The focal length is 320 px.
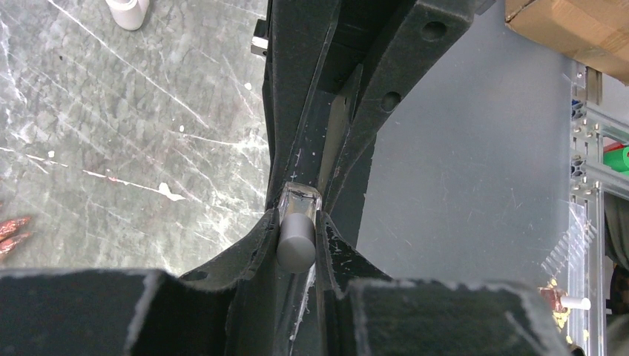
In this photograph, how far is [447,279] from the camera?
46.3 centimetres

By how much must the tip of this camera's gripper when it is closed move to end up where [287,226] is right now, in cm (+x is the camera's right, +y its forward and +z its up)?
(-0.5, -2.0, -0.1)

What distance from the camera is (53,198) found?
1.150ft

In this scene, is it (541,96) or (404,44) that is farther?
(541,96)

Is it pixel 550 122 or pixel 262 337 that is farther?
pixel 550 122

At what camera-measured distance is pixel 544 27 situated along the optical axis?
0.570m

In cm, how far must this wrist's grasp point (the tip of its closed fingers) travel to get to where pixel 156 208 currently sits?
29.1

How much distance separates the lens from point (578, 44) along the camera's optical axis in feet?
1.943

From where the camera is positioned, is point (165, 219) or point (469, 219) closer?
point (165, 219)

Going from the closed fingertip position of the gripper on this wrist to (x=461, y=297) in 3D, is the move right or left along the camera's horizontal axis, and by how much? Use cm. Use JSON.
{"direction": "right", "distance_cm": 2.2}

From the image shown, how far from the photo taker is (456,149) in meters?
0.515

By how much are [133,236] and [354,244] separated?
271 mm

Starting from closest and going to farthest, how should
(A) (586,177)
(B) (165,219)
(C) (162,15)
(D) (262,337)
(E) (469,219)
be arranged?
(D) (262,337) < (B) (165,219) < (C) (162,15) < (E) (469,219) < (A) (586,177)

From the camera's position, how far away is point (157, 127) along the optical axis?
397mm

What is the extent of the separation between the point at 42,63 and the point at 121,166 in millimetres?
154

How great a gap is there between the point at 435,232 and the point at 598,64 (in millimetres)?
531

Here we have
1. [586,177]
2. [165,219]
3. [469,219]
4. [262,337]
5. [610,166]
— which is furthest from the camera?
[610,166]

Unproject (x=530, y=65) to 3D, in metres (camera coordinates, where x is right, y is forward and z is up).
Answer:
(0.415, 0.605, 0.219)

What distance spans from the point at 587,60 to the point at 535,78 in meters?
0.141

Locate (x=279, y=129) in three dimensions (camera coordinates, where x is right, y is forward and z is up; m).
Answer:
(-0.015, 0.139, 0.022)

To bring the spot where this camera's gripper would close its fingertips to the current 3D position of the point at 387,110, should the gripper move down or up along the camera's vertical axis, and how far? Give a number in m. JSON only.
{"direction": "up", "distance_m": 0.046}

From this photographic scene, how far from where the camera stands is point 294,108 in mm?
131

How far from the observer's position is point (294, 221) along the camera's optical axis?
131mm

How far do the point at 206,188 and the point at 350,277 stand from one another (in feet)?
1.156

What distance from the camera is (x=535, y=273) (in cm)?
51.0

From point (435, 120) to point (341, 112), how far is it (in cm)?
42.2

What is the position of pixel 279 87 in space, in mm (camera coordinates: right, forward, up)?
(-14, 126, 36)
